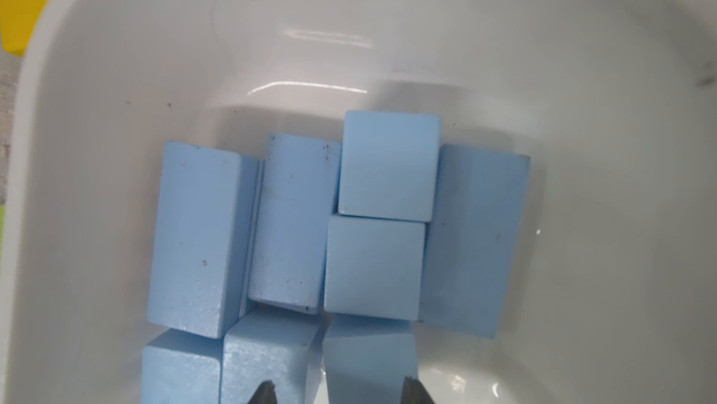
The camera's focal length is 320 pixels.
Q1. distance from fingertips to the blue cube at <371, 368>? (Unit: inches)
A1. 0.6 inches

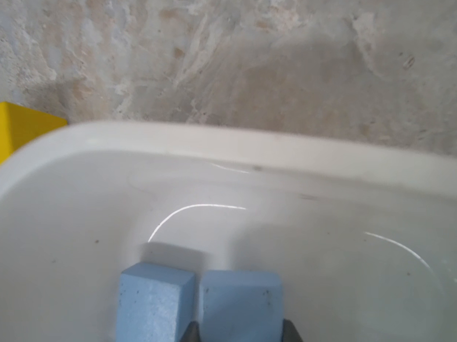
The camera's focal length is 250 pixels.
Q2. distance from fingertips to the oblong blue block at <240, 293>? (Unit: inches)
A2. 0.9 inches

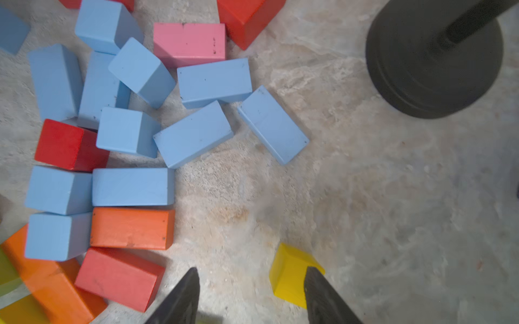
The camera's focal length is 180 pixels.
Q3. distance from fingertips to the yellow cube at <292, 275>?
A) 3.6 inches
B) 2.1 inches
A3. B) 2.1 inches

